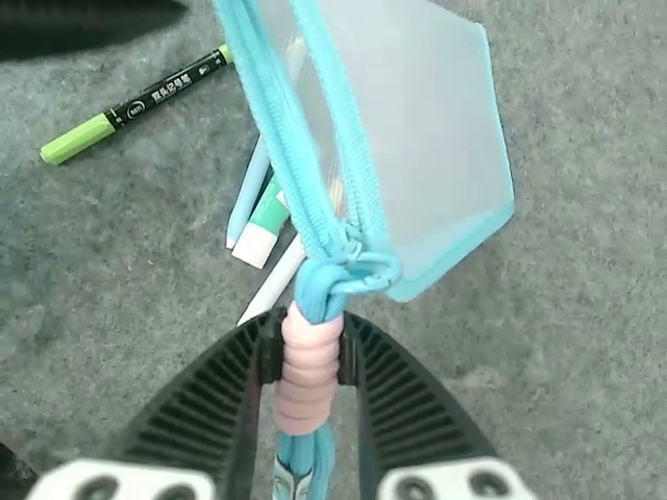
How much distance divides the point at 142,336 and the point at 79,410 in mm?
52

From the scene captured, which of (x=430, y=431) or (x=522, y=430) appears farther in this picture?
(x=522, y=430)

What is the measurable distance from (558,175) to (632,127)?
0.234ft

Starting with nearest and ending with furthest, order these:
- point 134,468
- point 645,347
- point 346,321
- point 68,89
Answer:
point 134,468, point 346,321, point 68,89, point 645,347

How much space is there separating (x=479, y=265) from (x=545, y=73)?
0.144m

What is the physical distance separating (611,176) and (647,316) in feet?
0.334

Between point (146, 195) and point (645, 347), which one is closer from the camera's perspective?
point (146, 195)

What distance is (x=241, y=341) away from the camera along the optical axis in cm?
11.7

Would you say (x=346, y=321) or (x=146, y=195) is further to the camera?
(x=146, y=195)

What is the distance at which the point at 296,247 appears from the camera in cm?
28.8

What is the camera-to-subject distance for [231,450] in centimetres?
8.4

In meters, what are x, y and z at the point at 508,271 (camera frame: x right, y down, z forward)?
(0.111, 0.014, 0.315)

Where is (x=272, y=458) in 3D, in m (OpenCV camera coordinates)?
(-0.042, 0.125, 0.283)

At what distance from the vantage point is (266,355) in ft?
0.384

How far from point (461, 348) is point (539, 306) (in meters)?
0.062

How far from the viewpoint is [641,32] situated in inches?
13.62

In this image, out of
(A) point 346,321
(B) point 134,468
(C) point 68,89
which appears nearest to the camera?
(B) point 134,468

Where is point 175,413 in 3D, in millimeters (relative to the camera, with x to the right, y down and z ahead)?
(-32, 31, 91)

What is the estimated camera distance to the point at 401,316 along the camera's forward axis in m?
0.300

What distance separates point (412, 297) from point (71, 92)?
236mm

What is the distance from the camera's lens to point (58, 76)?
27.2 cm

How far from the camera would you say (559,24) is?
13.14 inches

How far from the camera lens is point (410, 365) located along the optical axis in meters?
0.109
